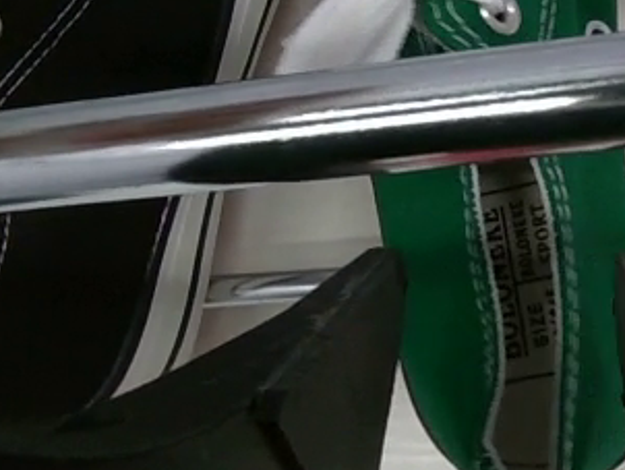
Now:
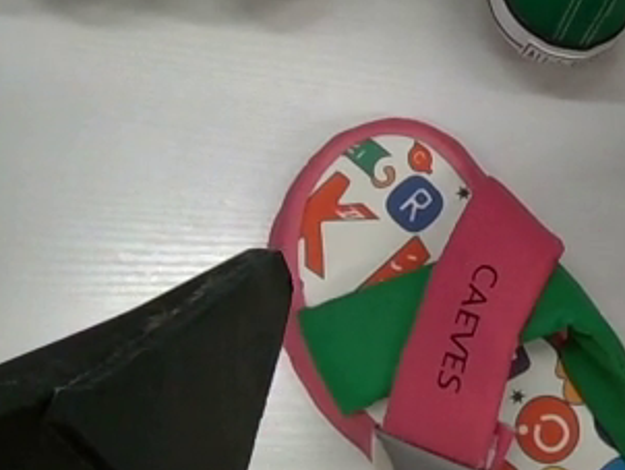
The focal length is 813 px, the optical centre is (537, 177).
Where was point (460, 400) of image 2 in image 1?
out of view
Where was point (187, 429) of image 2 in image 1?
on the gripper
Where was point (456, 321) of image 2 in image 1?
out of view
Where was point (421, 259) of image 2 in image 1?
out of view
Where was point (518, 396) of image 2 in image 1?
out of view
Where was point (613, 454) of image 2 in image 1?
out of view
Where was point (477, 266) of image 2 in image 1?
out of view
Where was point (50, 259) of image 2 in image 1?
out of view
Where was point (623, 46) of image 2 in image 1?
out of view
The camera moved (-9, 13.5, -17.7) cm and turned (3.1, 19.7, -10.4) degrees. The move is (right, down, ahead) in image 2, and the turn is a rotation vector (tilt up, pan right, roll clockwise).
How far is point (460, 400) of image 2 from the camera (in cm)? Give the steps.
In image 1: out of view, so can't triangulate
Depth ≈ 28.5 cm
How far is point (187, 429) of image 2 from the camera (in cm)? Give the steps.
In image 1: it moves with the camera, so can't triangulate
Depth ≈ 10.9 cm
